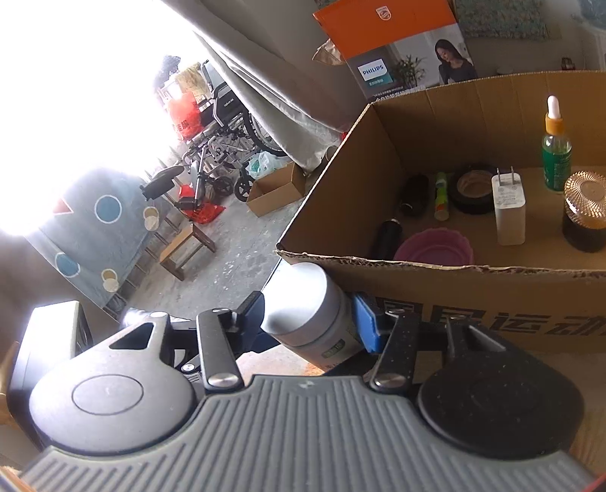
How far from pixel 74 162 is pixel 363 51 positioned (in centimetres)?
208.5

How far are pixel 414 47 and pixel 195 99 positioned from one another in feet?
5.215

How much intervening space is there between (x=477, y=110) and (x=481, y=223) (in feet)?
0.388

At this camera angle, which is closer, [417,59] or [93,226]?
[417,59]

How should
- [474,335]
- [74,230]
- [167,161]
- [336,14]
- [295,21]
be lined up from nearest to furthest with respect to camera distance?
[474,335] < [336,14] < [295,21] < [74,230] < [167,161]

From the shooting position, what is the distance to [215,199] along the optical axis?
205.4cm

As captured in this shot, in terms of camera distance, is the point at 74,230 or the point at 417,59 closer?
the point at 417,59

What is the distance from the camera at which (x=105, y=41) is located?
4.528 ft

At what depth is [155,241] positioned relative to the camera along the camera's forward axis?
6.694 feet

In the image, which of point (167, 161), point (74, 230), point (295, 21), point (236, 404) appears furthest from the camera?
point (167, 161)

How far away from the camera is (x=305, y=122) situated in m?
1.317

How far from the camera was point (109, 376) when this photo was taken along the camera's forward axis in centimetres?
4.8

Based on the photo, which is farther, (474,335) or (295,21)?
(295,21)

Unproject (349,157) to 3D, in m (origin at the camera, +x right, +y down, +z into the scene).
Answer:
(0.041, -0.069, 0.258)

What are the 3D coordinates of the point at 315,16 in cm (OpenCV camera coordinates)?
(3.1, -72.7, 76.1)

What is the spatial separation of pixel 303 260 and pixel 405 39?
3.045ft

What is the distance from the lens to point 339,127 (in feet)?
4.356

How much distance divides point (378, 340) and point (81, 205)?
229.2cm

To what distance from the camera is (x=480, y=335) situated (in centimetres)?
7.2

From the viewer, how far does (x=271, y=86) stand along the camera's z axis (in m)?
1.155

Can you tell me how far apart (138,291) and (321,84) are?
1.916m

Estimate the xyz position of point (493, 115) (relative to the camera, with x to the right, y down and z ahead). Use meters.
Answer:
(0.195, -0.120, 0.229)

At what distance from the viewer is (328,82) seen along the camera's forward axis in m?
1.323
